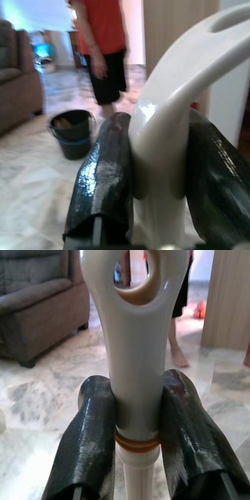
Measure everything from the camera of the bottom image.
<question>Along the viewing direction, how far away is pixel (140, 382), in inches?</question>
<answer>That's 3.0 in.</answer>
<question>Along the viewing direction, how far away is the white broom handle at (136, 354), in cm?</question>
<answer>The white broom handle at (136, 354) sits about 6.9 cm away.</answer>
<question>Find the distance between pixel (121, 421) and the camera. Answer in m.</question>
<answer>0.086 m.</answer>
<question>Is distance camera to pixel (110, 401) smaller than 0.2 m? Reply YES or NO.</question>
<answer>YES</answer>
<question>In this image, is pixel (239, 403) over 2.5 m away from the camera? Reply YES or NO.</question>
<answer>NO</answer>
